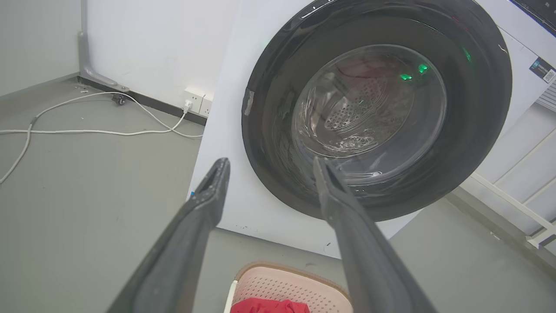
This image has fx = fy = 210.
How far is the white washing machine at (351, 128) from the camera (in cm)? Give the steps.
True size ≈ 58.3 cm
Opposite edges: (205, 128), (505, 128)
Size in pixels = 505 − 205 = 300 px
Distance = focal length × true size / size in pixels = 210 × 58.3 / 300 = 40.8 cm
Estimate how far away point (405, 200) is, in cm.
49.2
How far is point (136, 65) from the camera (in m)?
0.966
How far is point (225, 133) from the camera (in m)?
0.460
